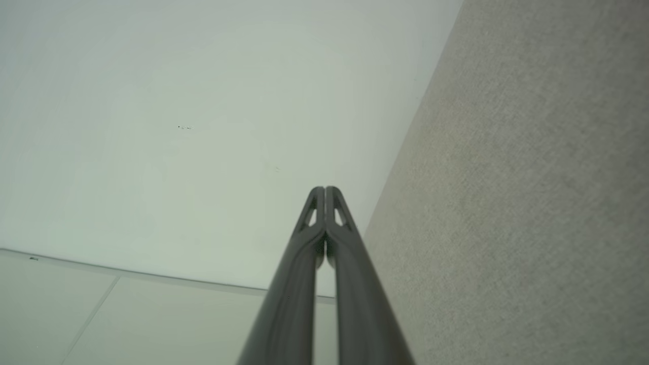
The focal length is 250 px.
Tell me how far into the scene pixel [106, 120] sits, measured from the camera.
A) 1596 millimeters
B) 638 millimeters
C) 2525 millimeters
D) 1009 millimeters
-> B
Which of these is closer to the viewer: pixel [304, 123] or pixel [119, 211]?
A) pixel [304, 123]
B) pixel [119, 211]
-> A
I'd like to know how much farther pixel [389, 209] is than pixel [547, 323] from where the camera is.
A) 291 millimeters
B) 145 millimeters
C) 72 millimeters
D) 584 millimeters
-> A
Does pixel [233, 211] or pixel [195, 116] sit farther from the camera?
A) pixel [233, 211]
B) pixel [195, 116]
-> A
